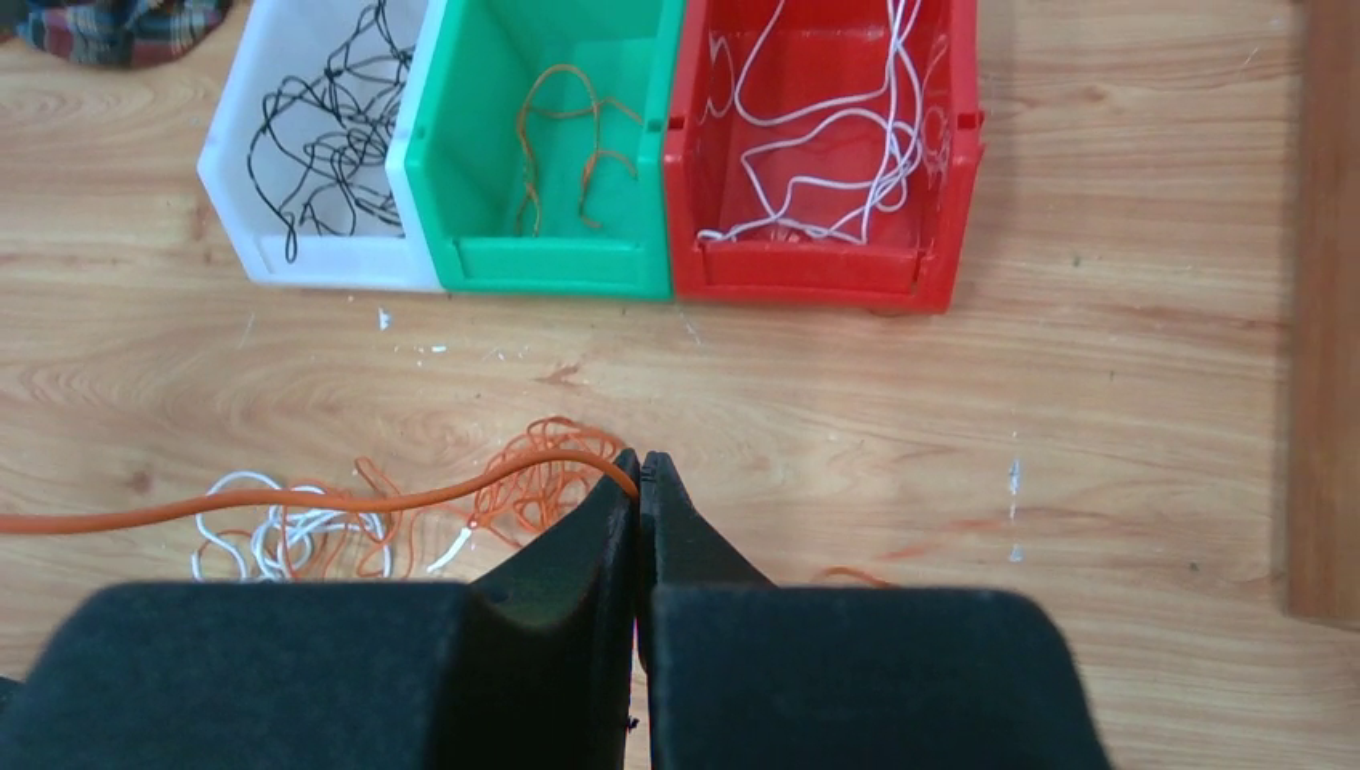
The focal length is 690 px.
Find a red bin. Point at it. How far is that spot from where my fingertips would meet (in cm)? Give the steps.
Where the fingertips would meet: pixel (645, 472), depth ~ 14.9 cm
Red bin: pixel (818, 63), depth ~ 36.5 cm
Ahead = object depth - fingertip depth = 36.5 - 14.9 = 21.6 cm
Right of the fingertips ~ 8.3 cm
Down from the fingertips ~ -18.8 cm
Straight-line distance = sqrt(ahead**2 + right**2 + down**2) = sqrt(21.6**2 + 8.3**2 + (-18.8)**2) = 29.8 cm
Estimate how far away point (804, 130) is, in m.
0.355
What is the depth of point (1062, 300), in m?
0.308
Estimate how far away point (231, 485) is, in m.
0.381
